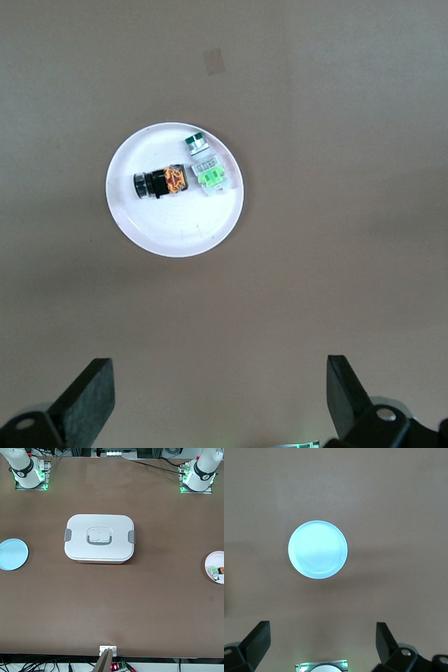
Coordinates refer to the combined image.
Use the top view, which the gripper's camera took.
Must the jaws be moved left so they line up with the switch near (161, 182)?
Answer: Yes
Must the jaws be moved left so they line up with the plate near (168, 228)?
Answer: Yes
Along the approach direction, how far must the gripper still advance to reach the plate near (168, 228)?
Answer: 35.6 cm along the approach axis.
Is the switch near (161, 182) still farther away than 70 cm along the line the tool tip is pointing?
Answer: No
